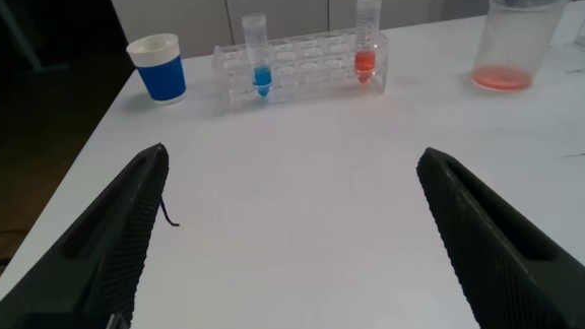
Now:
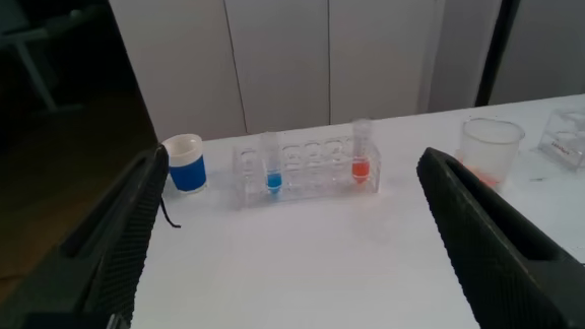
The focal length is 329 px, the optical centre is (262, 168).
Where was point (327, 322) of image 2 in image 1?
[325, 217]
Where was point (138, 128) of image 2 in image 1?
hidden
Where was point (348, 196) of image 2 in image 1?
[350, 97]
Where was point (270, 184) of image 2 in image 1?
[258, 82]
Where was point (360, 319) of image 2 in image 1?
[365, 212]
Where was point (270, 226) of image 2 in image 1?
[258, 129]
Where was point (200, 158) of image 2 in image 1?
[177, 60]
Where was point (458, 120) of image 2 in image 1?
[476, 25]
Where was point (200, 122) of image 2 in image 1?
hidden
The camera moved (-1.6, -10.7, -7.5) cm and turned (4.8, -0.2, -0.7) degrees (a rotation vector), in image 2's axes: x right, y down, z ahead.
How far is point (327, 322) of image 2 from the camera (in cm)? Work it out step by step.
Same point in image 1: (325, 217)
Lens distortion: small
Corrected for the turn = (325, 217) rotated by (-4.8, 0.2, 0.7) degrees = (326, 246)
Parallax in y = 246 - 322 = -76 px
Pixels from centre = 246 - 168 = 78 px
Depth = (focal length * move down - pixels from centre * move ahead) / parallax = (329 * (-10.7) - 78 * (-7.5)) / (-76) = (-3520.3 - (-585)) / (-76) = -2935.3 / (-76) = 38.6 cm
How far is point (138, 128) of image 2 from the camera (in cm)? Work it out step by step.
Same point in image 1: hidden, so can't triangulate
Depth by eye: about 260.7 cm
